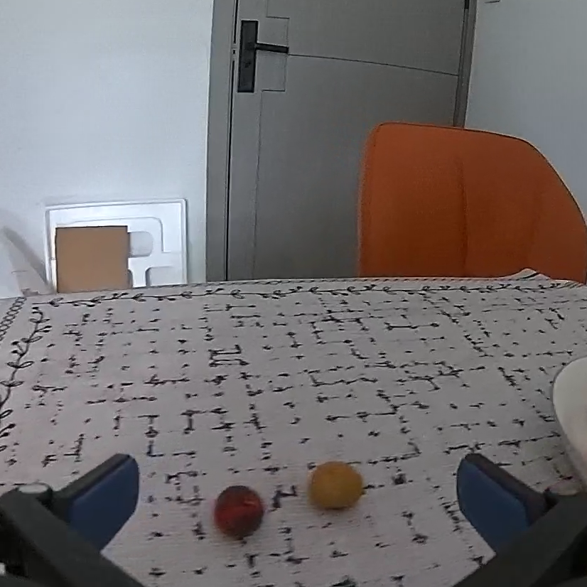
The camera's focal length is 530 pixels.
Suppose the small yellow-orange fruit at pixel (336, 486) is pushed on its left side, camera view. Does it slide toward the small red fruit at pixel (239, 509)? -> no
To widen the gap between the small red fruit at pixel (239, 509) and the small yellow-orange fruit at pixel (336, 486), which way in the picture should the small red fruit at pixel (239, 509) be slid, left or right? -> left
